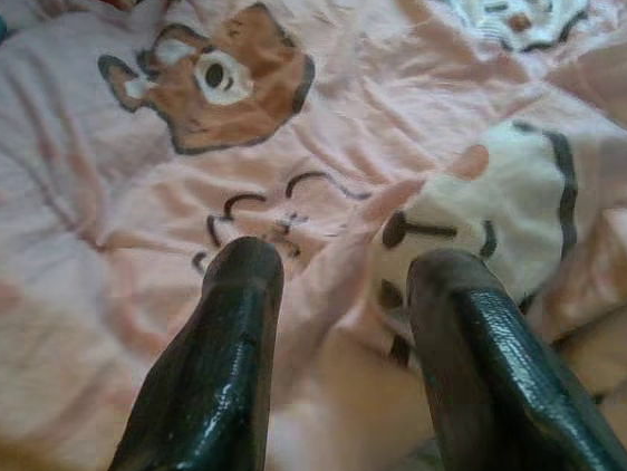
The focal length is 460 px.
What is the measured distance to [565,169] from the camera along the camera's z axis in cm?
21.2

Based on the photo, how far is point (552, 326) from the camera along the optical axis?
22.0 centimetres

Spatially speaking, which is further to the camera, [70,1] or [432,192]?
[70,1]

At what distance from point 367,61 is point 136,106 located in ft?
0.682

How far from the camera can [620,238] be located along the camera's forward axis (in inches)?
8.36

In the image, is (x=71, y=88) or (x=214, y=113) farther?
(x=214, y=113)

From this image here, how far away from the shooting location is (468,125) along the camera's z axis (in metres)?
0.374

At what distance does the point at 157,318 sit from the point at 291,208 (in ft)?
0.396

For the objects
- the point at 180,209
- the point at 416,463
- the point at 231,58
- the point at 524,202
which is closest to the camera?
the point at 524,202

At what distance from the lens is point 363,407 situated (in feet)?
0.724

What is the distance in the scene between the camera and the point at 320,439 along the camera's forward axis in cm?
21.2

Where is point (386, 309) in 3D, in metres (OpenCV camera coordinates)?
(0.034, 0.036, 0.212)

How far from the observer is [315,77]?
15.52 inches

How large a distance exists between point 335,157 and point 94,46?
0.751 feet

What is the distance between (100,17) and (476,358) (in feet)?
1.775

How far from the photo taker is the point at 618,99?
10.68 inches

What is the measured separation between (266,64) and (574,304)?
0.315m

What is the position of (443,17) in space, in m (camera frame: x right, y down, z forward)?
(0.129, -0.218, 0.448)

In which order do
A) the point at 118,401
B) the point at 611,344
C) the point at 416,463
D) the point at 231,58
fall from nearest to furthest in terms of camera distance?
the point at 118,401 < the point at 611,344 < the point at 416,463 < the point at 231,58

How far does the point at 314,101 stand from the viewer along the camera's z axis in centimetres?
37.4

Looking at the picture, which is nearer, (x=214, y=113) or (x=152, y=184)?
(x=152, y=184)

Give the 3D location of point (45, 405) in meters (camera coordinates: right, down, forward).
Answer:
(-0.104, 0.066, 0.169)
